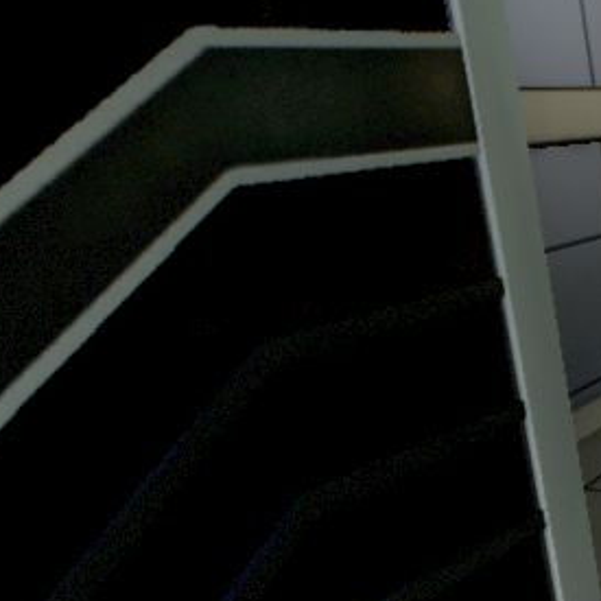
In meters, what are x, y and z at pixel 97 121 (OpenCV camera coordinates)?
(-0.15, -0.13, 0.56)

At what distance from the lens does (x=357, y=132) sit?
0.68 m

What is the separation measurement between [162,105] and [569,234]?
6.59 ft

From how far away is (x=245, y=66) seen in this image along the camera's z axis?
24.6 inches

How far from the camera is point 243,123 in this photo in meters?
0.62

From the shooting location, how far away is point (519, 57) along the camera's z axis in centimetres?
221

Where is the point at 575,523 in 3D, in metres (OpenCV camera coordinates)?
(0.34, 0.27, 0.80)

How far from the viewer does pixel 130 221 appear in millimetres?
563

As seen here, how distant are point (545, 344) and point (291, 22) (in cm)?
44

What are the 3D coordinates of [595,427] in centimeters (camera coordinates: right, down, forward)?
(103, 44, 229)

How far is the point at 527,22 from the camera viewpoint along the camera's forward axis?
2254mm

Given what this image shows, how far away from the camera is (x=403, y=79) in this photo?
71cm

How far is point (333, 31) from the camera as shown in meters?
0.67

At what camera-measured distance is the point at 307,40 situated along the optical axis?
25.9 inches
